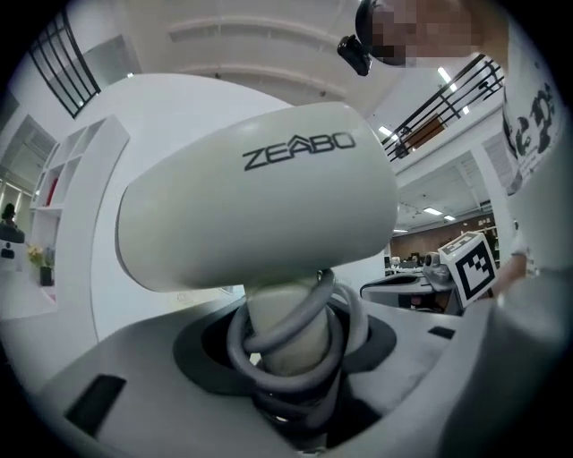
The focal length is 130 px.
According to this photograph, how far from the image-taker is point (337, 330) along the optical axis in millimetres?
73

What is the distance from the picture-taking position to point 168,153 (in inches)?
23.11

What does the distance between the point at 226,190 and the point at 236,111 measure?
114.0 centimetres

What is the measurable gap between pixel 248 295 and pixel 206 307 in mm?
31

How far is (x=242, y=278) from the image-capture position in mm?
74

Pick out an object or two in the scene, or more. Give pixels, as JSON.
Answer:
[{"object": "grey cord", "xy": [295, 333]}]

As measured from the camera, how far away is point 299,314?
0.220 feet

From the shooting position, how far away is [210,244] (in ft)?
0.203

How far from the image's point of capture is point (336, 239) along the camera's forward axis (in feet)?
0.208

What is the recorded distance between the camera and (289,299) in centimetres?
7.4

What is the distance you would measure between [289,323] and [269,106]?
131.4cm

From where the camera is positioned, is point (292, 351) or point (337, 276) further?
point (337, 276)

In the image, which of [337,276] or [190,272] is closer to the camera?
[190,272]

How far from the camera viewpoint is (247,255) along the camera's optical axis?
65 mm

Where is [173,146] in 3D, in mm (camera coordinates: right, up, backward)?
(-676, 499, -602)

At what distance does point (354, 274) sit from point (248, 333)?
76.3 centimetres

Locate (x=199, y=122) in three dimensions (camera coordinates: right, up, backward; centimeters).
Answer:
(-57.9, 71.9, -67.8)

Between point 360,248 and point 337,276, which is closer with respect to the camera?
point 360,248
